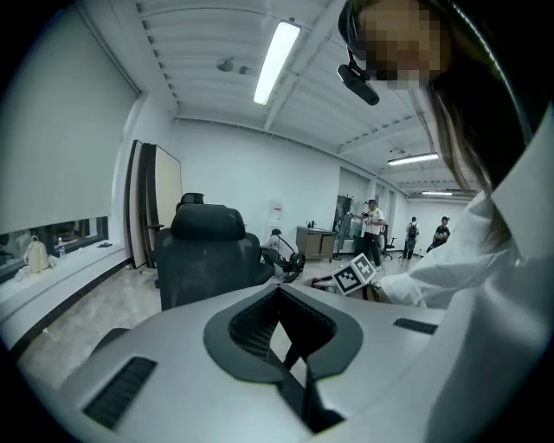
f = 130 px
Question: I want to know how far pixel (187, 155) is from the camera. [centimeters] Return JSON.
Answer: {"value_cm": 219.8}

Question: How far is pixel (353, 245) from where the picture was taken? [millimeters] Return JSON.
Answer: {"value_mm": 3677}

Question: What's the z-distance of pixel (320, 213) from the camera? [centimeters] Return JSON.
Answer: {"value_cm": 323.6}

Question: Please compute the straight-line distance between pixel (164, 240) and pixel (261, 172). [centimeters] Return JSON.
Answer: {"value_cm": 247.8}

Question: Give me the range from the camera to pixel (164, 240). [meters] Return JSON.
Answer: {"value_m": 0.502}

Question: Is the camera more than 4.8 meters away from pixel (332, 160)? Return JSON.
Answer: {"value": false}

